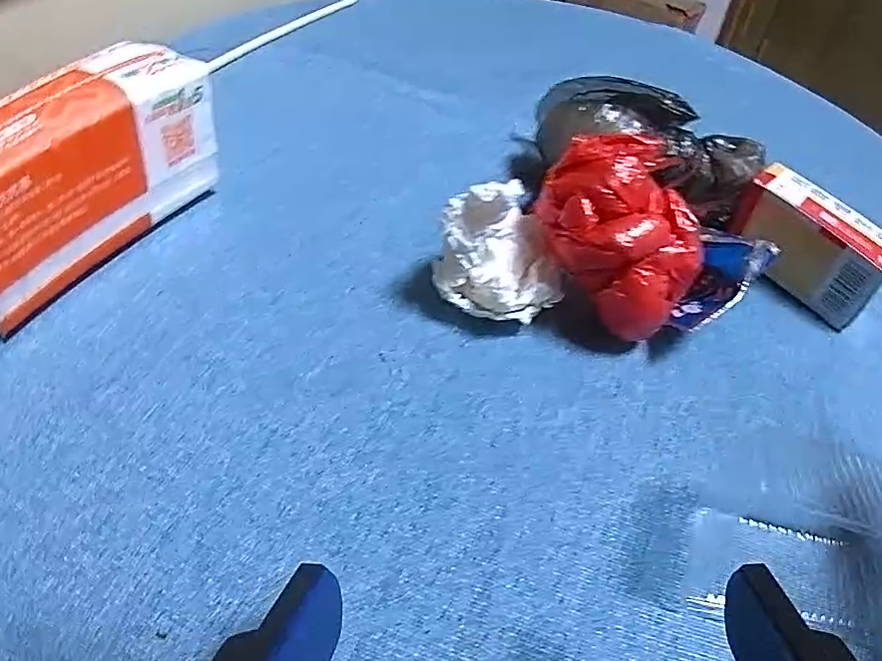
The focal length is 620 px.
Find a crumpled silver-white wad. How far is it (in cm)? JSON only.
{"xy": [496, 257], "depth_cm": 22.4}
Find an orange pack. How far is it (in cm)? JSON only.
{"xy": [67, 182], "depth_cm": 18.4}
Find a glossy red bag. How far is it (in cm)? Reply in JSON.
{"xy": [621, 232], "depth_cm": 21.5}
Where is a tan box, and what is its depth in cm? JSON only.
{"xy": [820, 242], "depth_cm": 27.4}
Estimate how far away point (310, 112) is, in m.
0.335
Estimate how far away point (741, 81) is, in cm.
54.7
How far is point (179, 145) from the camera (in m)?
0.228
